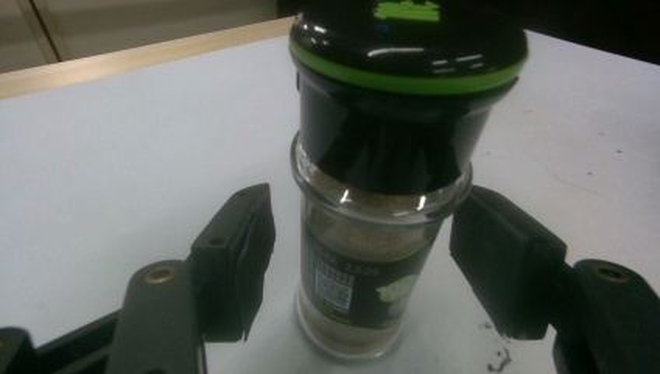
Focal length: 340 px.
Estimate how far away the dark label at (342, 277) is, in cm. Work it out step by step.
Physical size: about 3.1 cm
Edge pixels: (303, 271), (412, 288)
Size in pixels = sqrt((412 - 303)^2 + (288 - 271)^2) = 110 px
Depth = focal length * physical size / size in pixels = 340 * 3.1 / 110 = 9.6 cm
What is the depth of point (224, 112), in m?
0.23
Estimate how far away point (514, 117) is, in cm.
26.2
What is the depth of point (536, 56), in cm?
36.9
